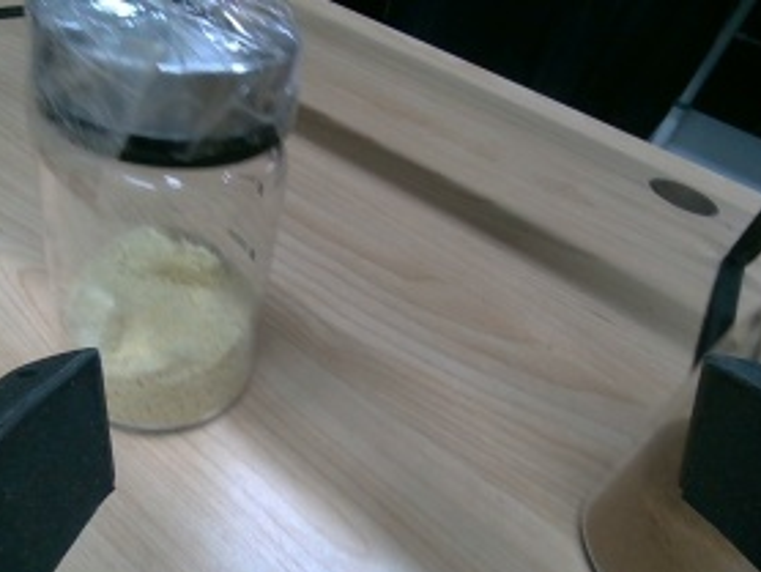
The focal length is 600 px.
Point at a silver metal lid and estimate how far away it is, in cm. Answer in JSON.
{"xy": [162, 75], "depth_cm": 10.6}
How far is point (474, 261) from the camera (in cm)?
28.8
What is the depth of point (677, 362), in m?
0.263
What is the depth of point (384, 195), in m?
0.315
